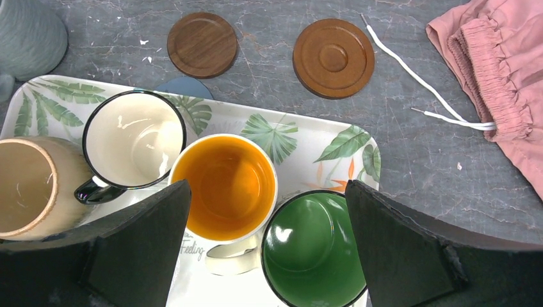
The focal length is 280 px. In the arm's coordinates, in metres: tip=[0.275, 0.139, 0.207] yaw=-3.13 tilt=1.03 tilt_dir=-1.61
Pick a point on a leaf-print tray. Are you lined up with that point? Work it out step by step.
Leaf-print tray: pixel (323, 151)
Where the gripper would land if lowered vertically: (257, 189)
Offset right in the picture ~ 0.085 m
Offset up in the picture ~ 0.049 m
Picture right, in the arm's axes = (cos(yaw), sin(yaw)) = (cos(-3.13), sin(-3.13)) = (-1.000, -0.012)
Picture up, in the arm's axes = (-sin(yaw), cos(yaw)) = (0.012, -1.000)
Move = offset right * picture right + offset up * picture up = 0.085 * (-1.000, -0.012) + 0.049 * (0.012, -1.000) = (-0.084, -0.050) m
Goal = tip + move = (0.275, 0.139) + (-0.084, -0.050) = (0.191, 0.089) m
Length of the move = sqrt((-0.084)**2 + (-0.050)**2) = 0.098 m
Lined up (within 0.02 m)? 0.098 >= 0.02, so no
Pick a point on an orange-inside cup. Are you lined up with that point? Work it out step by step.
Orange-inside cup: pixel (223, 163)
Where the gripper would land if lowered vertically: (257, 189)
Offset right in the picture ~ -0.040 m
Offset up in the picture ~ 0.031 m
Picture right, in the arm's axes = (cos(yaw), sin(yaw)) = (cos(-3.13), sin(-3.13)) = (-1.000, -0.012)
Picture up, in the arm's axes = (-sin(yaw), cos(yaw)) = (0.012, -1.000)
Move = offset right * picture right + offset up * picture up = -0.040 * (-1.000, -0.012) + 0.031 * (0.012, -1.000) = (0.040, -0.031) m
Goal = tip + move = (0.275, 0.139) + (0.040, -0.031) = (0.315, 0.108) m
Length of the move = sqrt(0.040**2 + (-0.031)**2) = 0.051 m
Lined up (within 0.02 m)? 0.051 >= 0.02, so no
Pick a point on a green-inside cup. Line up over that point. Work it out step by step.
Green-inside cup: pixel (314, 274)
Where the gripper would land if lowered vertically: (257, 189)
Offset right in the picture ~ 0.064 m
Offset up in the picture ~ -0.095 m
Picture right, in the arm's axes = (cos(yaw), sin(yaw)) = (cos(-3.13), sin(-3.13)) = (-1.000, -0.012)
Picture up, in the arm's axes = (-sin(yaw), cos(yaw)) = (0.012, -1.000)
Move = offset right * picture right + offset up * picture up = 0.064 * (-1.000, -0.012) + (-0.095) * (0.012, -1.000) = (-0.065, 0.094) m
Goal = tip + move = (0.275, 0.139) + (-0.065, 0.094) = (0.210, 0.233) m
Length of the move = sqrt((-0.065)**2 + 0.094**2) = 0.114 m
Lined up to begin with (within 0.02 m)? 0.114 >= 0.02, so no
